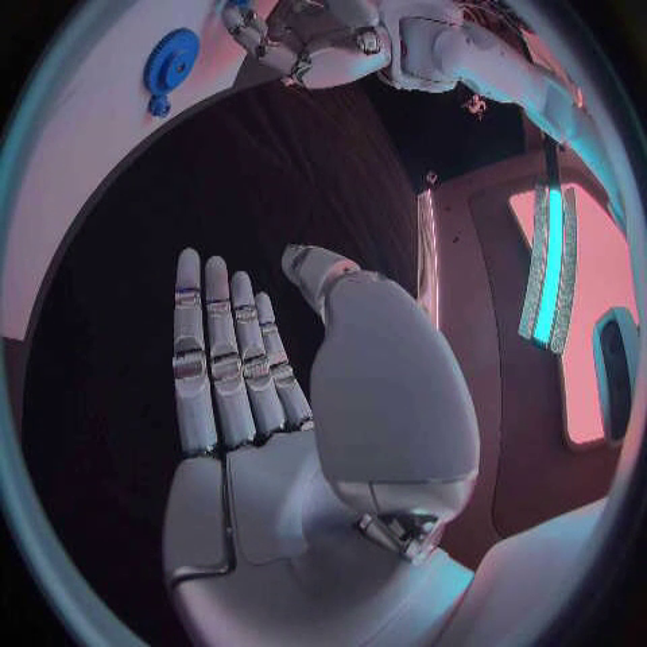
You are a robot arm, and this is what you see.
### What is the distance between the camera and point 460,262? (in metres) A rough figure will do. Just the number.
1.67

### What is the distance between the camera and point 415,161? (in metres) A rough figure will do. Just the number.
2.03

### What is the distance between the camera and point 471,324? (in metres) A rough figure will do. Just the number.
1.42

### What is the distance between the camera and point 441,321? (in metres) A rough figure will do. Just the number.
1.70

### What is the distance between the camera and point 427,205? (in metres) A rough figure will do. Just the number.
2.25

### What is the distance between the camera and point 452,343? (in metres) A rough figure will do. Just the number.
1.53

